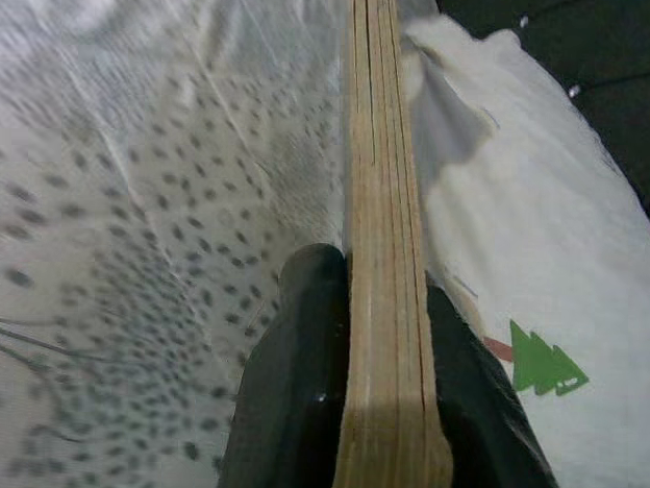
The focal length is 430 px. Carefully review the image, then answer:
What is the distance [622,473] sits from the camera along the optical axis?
220 mm

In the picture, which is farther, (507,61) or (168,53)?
(507,61)

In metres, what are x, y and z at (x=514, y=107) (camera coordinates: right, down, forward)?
(0.180, -0.130, 0.399)

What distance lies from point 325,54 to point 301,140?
17.8 cm

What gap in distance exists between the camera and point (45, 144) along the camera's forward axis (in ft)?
0.604

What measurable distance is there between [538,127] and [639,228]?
12.0 centimetres

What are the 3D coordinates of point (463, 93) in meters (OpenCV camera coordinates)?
(0.138, -0.151, 0.419)

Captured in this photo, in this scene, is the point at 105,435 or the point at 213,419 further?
the point at 213,419

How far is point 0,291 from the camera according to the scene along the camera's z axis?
0.150 m

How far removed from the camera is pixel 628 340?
258 millimetres

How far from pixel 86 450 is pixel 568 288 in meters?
0.274

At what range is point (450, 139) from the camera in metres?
0.380

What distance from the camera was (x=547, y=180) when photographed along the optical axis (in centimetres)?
33.3

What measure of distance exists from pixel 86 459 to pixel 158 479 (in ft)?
0.089

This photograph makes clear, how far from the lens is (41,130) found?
18.6 centimetres

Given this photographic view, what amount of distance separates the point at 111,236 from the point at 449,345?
6.61 inches

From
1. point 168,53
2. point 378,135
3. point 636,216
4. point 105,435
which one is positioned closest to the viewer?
point 378,135

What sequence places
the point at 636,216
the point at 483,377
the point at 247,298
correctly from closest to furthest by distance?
the point at 483,377
the point at 247,298
the point at 636,216

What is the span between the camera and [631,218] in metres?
0.344

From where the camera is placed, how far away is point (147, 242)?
19.8 centimetres

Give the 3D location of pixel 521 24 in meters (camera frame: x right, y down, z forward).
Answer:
(0.406, -0.454, 0.863)

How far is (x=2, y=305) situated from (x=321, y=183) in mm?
236

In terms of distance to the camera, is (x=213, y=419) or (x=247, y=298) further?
(x=247, y=298)
